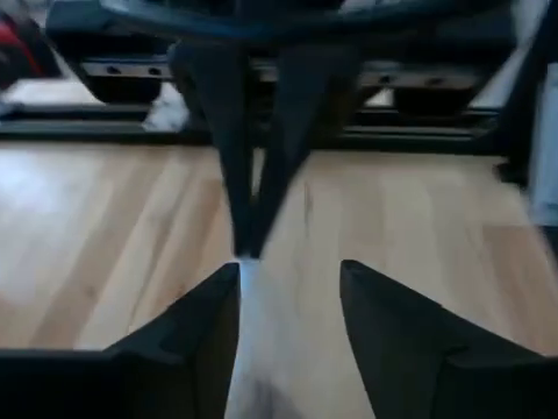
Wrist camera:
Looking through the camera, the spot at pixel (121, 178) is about 46 centimeters away.
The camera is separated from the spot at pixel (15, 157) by 50 centimeters.
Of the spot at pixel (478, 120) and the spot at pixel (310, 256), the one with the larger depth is the spot at pixel (478, 120).
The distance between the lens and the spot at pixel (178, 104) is 53 centimeters.
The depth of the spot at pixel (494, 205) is 40 centimeters.
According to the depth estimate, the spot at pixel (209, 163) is 47 centimeters from the camera.
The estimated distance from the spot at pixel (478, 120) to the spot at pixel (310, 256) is 28 centimeters.
